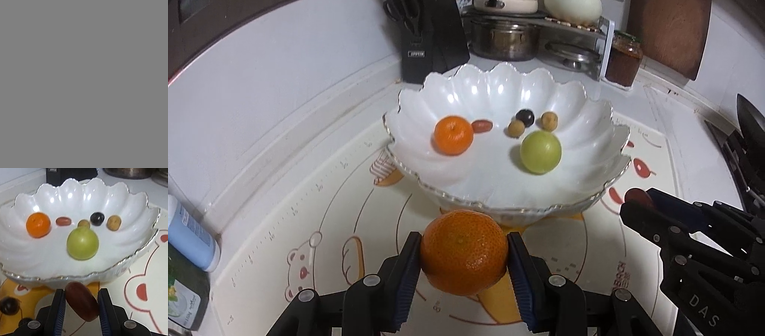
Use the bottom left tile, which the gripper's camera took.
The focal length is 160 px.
- the green fruit near (x=82, y=243) width across: 0.051m
